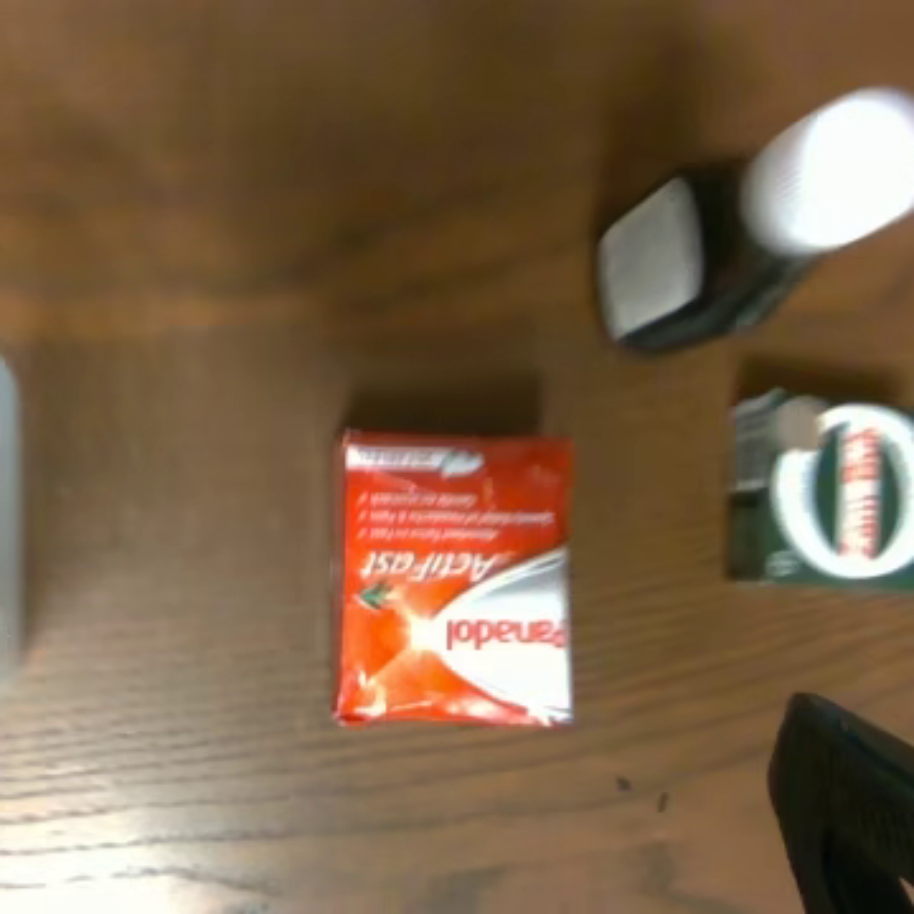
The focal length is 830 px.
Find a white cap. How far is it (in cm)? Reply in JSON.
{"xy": [765, 229], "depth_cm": 19.6}
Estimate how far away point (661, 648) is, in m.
0.282
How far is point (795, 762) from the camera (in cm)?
9.2
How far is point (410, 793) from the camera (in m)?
0.268
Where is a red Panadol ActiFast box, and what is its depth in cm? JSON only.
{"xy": [453, 577], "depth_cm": 24.0}
